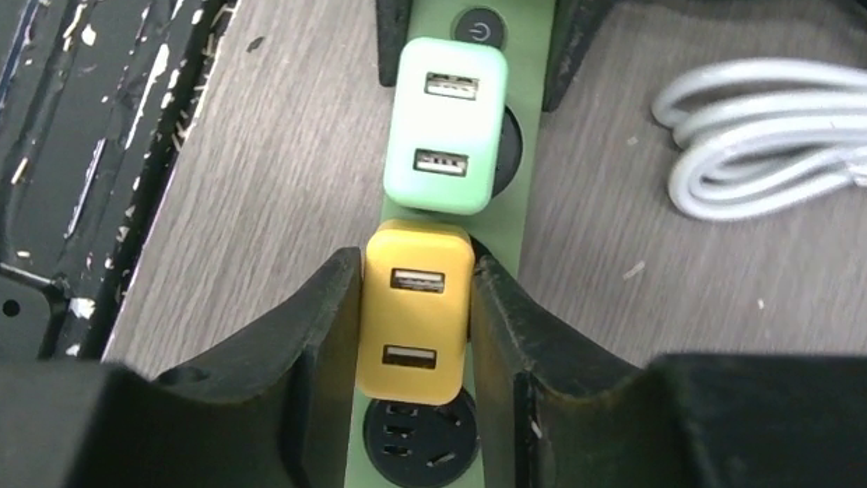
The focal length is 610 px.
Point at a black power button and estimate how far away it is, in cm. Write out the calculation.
Location: (478, 28)
Edge pixels: (458, 21), (505, 30)
Size in pixels = √((505 − 458)² + (30 − 21)²) = 48 px
Real size ≈ 1.5 cm
Depth = focal length × real size / size in pixels = 610 × 1.5 / 48 = 19.1 cm
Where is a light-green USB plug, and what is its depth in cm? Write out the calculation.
Location: (450, 84)
Edge pixels: (434, 210), (457, 42)
Size in pixels = √((457 − 434)² + (210 − 42)²) = 170 px
Real size ≈ 3.9 cm
Depth = focal length × real size / size in pixels = 610 × 3.9 / 170 = 14.0 cm
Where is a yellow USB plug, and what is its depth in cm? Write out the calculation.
Location: (417, 273)
Edge pixels: (406, 402), (422, 222)
Size in pixels = √((422 − 406)² + (402 − 222)²) = 181 px
Real size ≈ 4.3 cm
Depth = focal length × real size / size in pixels = 610 × 4.3 / 181 = 14.5 cm
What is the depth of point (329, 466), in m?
0.111
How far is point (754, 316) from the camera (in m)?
0.227
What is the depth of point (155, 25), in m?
0.226
